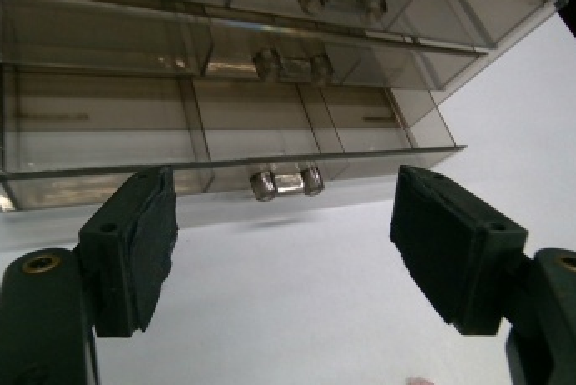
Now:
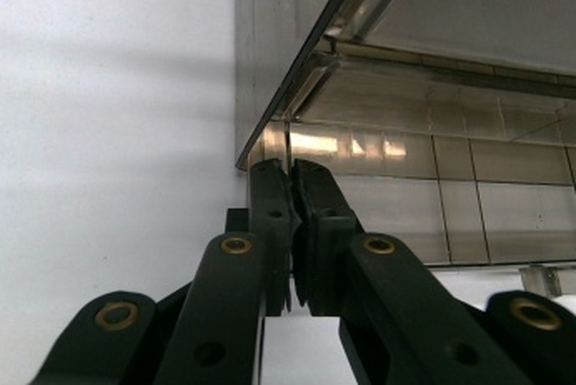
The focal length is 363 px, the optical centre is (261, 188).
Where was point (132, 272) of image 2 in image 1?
out of view
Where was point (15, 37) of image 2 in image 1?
out of view
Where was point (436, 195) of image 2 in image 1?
[190, 141]
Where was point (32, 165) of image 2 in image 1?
out of view
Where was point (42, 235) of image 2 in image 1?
out of view
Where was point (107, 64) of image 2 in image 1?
out of view
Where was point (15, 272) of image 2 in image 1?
out of view
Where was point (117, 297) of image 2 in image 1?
on the gripper
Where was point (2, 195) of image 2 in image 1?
out of view
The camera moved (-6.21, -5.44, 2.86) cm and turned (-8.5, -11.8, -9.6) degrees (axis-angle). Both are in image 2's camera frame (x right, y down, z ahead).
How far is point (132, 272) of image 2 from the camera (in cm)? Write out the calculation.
Same point in image 1: out of view, so can't triangulate
Depth ≈ 11.2 cm
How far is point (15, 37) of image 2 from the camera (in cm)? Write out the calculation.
Same point in image 1: out of view, so can't triangulate
Depth ≈ 12.1 cm
